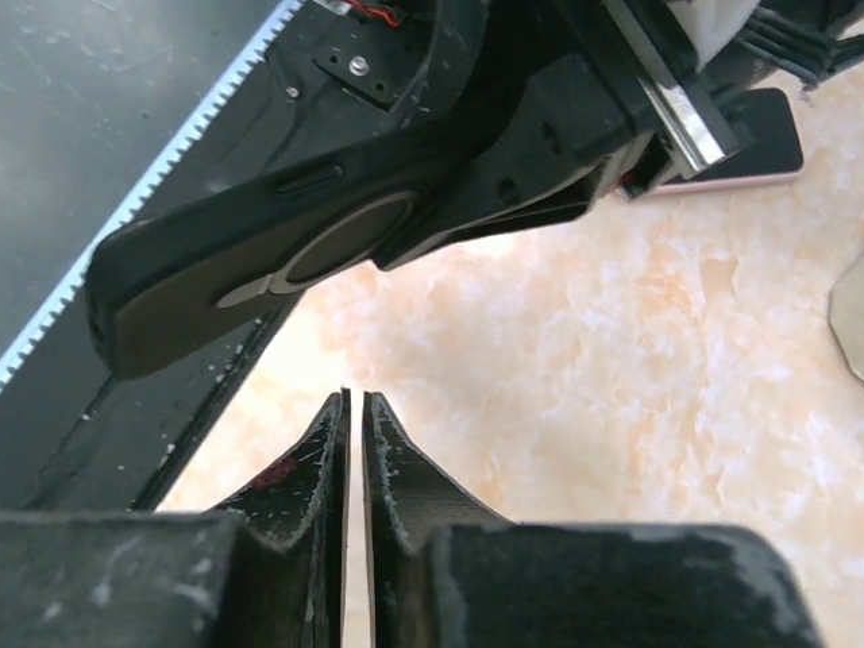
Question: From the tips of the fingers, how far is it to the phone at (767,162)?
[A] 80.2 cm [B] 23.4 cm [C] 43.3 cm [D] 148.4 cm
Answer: C

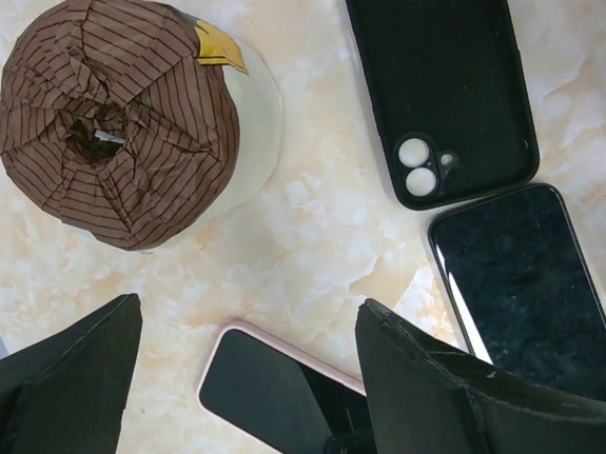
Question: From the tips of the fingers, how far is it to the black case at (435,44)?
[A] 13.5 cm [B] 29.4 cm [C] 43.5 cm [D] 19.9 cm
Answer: D

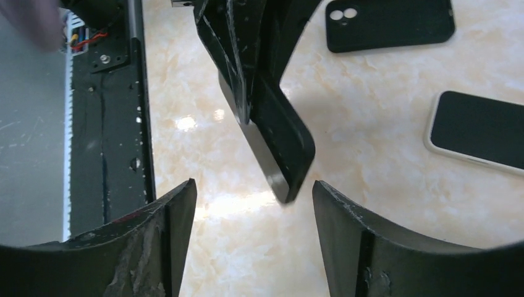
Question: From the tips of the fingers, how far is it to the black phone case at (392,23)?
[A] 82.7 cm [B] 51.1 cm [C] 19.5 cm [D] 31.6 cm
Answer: D

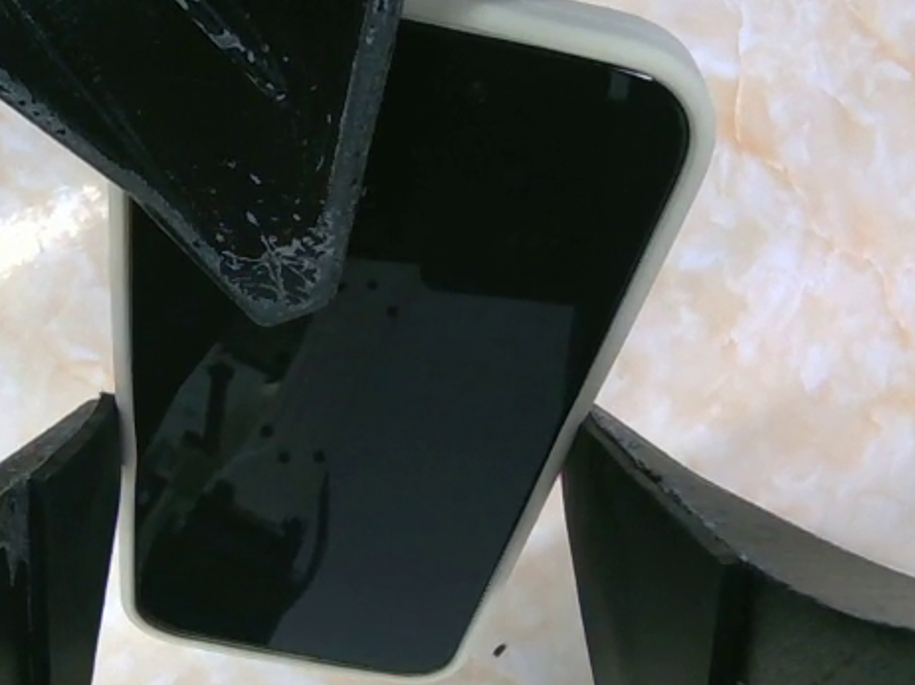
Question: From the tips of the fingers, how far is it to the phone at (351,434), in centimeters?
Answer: 1.3 cm

